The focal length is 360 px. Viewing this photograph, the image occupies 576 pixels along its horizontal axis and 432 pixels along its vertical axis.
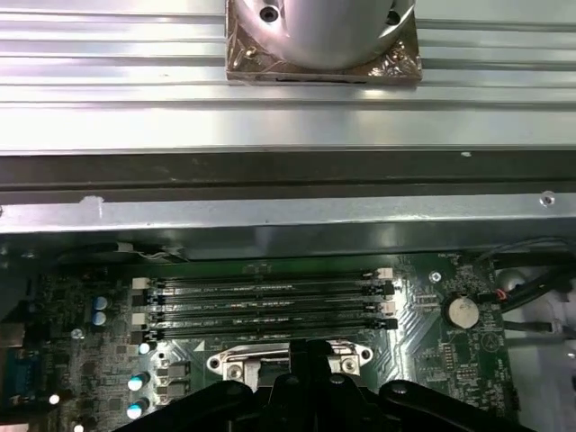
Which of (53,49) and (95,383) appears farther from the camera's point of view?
(53,49)

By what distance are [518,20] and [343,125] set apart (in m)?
0.199

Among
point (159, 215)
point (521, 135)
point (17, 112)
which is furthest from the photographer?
point (521, 135)

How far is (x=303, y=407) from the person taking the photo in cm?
9.8

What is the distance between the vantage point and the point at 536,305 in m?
0.258

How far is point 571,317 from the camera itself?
25.3cm

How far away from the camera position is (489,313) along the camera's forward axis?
9.32 inches

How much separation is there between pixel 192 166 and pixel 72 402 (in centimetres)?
19.9

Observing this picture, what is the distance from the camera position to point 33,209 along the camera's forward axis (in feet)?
0.272

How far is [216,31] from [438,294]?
26.6 cm

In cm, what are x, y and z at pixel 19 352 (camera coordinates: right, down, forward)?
(-15.6, 7.7, 20.6)

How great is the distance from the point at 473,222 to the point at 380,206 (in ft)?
0.090

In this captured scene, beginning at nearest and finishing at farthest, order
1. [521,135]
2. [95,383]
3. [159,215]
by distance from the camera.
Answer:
[159,215]
[95,383]
[521,135]

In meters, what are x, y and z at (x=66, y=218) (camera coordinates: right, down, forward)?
(-0.052, 0.000, 0.083)

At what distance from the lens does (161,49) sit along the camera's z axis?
0.287m

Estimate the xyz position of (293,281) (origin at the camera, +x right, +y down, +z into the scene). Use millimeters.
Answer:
(5, 39, 230)

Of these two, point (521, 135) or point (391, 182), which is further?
point (521, 135)

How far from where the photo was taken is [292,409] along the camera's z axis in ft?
0.316

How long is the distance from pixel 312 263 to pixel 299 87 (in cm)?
14.8

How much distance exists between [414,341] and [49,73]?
1.086 ft

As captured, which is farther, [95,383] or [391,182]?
[95,383]

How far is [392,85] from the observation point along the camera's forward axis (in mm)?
296

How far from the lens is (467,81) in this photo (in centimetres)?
30.4
